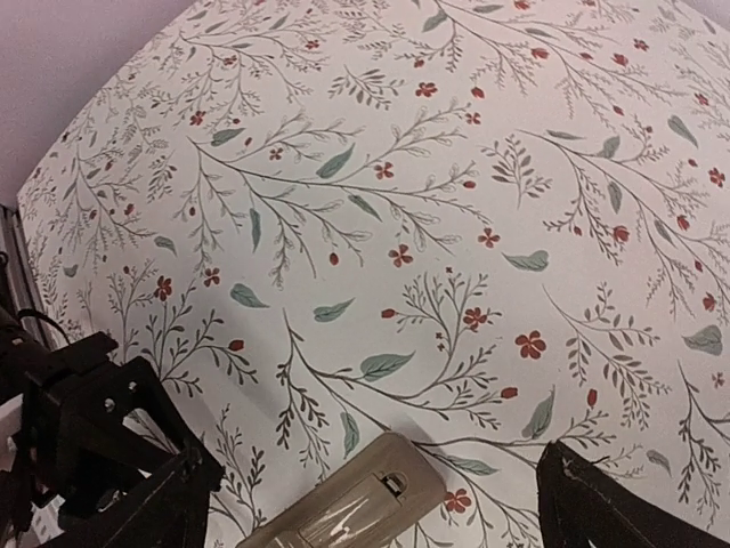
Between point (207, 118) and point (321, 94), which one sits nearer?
point (321, 94)

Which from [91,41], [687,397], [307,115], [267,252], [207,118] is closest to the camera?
[687,397]

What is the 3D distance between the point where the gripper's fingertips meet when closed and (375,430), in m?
0.118

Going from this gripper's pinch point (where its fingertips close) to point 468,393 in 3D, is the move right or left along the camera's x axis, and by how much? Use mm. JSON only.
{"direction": "right", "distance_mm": 54}

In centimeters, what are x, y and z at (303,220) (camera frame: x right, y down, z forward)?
(-4.2, -3.4, 25.7)

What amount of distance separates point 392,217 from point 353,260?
0.037 metres

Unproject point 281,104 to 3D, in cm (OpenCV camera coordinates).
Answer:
(-7.1, -13.9, 29.9)

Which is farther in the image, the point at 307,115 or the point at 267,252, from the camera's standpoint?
the point at 307,115

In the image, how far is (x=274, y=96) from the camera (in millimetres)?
305

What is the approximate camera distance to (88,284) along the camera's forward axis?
29.1 cm

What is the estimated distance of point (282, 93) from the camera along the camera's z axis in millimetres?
303

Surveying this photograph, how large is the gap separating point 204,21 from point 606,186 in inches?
18.53

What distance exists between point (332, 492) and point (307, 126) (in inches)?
9.88

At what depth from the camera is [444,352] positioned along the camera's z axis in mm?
211

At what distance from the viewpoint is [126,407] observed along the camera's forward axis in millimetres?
158

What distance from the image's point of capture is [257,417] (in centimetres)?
22.2

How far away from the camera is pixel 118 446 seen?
0.135 metres

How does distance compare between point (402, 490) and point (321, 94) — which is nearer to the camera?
point (402, 490)

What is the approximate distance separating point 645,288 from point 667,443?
0.095 metres

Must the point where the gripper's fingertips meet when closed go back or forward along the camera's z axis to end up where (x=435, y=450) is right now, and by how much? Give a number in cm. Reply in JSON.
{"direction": "forward", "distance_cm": 10.2}

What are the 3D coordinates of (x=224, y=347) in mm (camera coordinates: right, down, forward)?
(-94, 50, 242)

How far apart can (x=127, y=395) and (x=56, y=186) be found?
0.361 metres

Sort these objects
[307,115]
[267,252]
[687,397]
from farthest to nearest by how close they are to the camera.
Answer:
1. [307,115]
2. [267,252]
3. [687,397]

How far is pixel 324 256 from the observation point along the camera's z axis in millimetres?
246

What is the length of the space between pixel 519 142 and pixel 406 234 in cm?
10.3

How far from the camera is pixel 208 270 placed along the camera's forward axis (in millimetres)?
263

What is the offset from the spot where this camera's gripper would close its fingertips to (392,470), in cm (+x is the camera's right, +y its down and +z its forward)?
(1.2, 4.7, 8.3)
